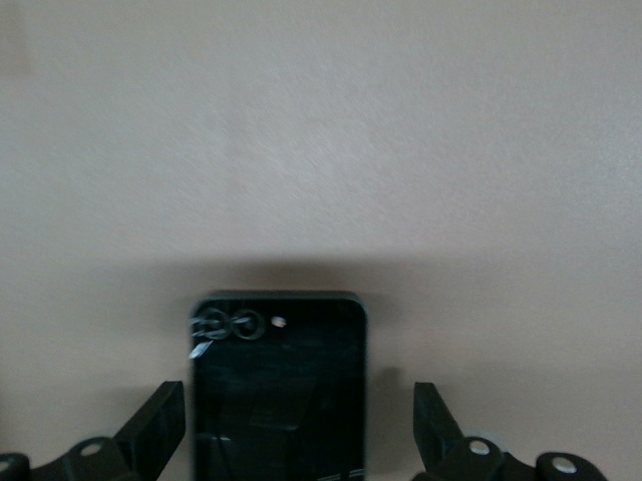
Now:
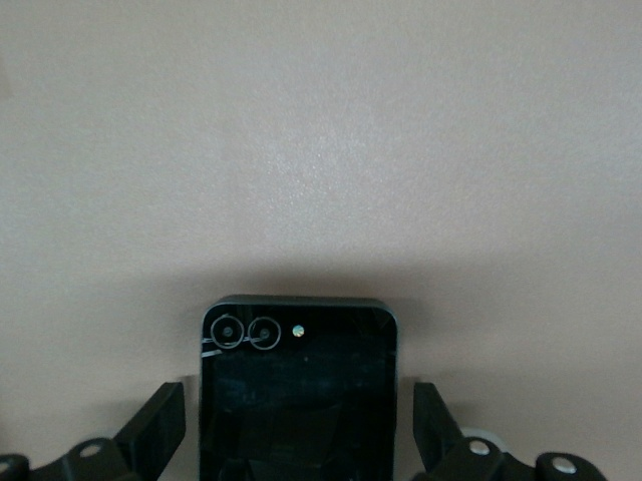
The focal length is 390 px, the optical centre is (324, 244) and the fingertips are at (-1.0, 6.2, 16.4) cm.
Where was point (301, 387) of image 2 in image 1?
[283, 372]
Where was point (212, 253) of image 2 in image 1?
[208, 241]
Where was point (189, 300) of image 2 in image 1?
[183, 285]
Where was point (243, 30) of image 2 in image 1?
[254, 35]
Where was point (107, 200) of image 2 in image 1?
[115, 183]
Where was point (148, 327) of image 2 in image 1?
[144, 310]
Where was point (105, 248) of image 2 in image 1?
[109, 227]
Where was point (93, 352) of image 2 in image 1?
[91, 331]
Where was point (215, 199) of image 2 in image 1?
[215, 193]
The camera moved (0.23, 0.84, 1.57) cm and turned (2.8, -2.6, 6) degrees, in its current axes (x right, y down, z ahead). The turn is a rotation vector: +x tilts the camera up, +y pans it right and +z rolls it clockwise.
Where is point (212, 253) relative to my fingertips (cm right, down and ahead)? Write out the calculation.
Match in image 1: (208, 241)
Lens distortion: small
Corrected for the turn = (208, 241) rotated by (-2.8, 2.6, -6) degrees = (228, 271)
Shift in y = 271 - 253 = 18 px
Pixels from centre = 271 - 244 = 27 px
Depth = (focal length * move down - pixels from centre * move ahead) / shift = (390 * 0.84 - 27 * 1.57) / 18 = (327.6 - 42.39) / 18 = 285.21 / 18 = 15.8 cm
Right of the camera = (x - centre x) * depth / focal length = (212 - 324) * 15.8 / 390 = -4.5 cm
Down from the camera = (y - centre y) * depth / focal length = (253 - 244) * 15.8 / 390 = 0.4 cm
Offset = (right, down, depth) - fingertips = (-4.5, 0.4, 15.8) - (-1.0, 6.2, 16.4) = (-3.5, -5.8, -0.6) cm
Is that point where the fingertips would close? no
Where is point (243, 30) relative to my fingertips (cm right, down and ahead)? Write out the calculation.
Match in image 1: (254, 35)
Lens distortion: small
Corrected for the turn = (254, 35) rotated by (-2.8, 2.6, -6) degrees = (254, 68)
Shift in y = 68 - 30 = 38 px
Pixels from centre = 68 - 244 = -176 px
Depth = (focal length * move down - pixels from centre * move ahead) / shift = (390 * 0.84 - (-176) * 1.57) / 38 = (327.6 - (-276.32)) / 38 = 603.92 / 38 = 15.9 cm
Right of the camera = (x - centre x) * depth / focal length = (243 - 324) * 15.9 / 390 = -3.3 cm
Down from the camera = (y - centre y) * depth / focal length = (30 - 244) * 15.9 / 390 = -8.7 cm
Offset = (right, down, depth) - fingertips = (-3.3, -8.7, 15.9) - (-1.0, 6.2, 16.4) = (-2.3, -14.9, -0.5) cm
Is that point where the fingertips would close? no
